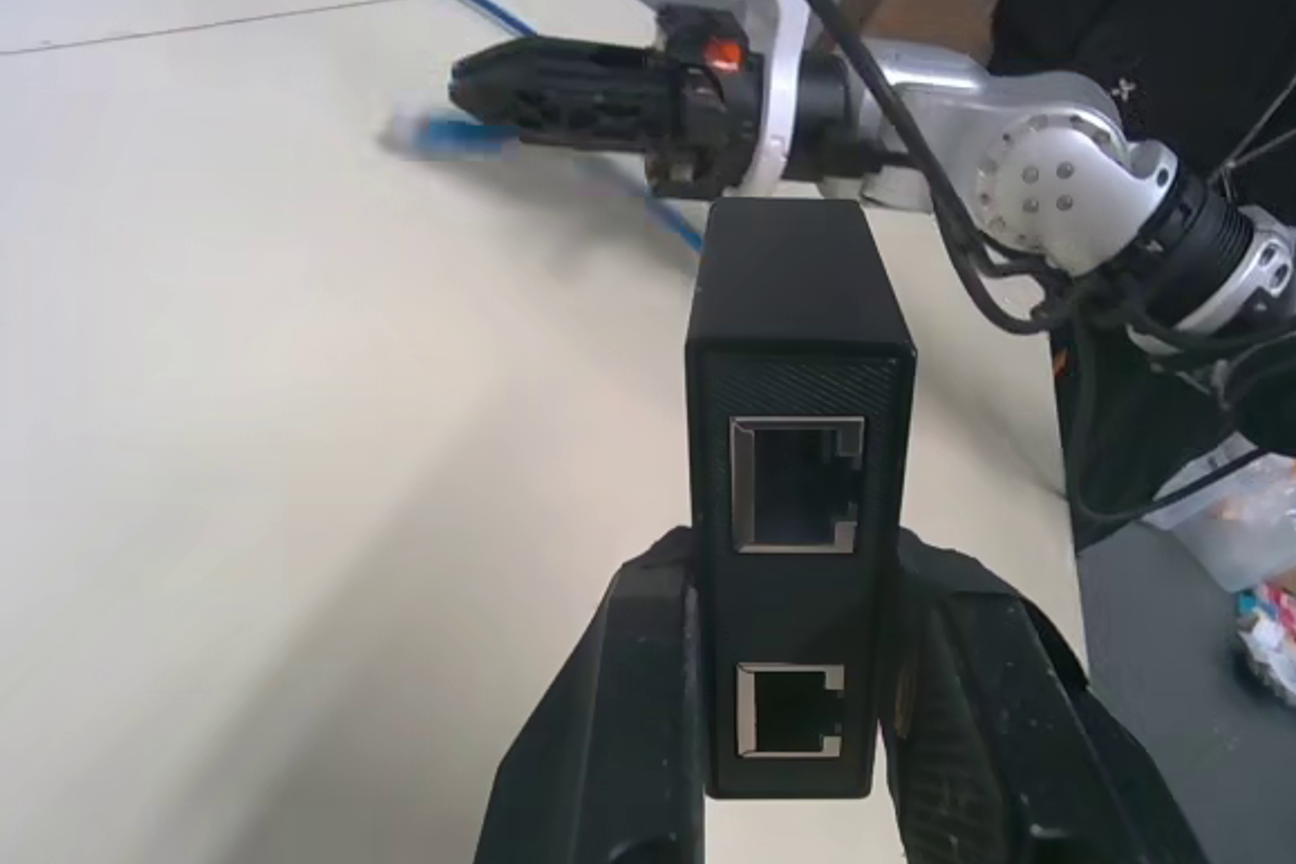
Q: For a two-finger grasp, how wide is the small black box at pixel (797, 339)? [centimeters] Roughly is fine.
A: 2 cm.
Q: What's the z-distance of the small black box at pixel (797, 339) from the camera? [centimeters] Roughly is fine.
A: 8 cm.
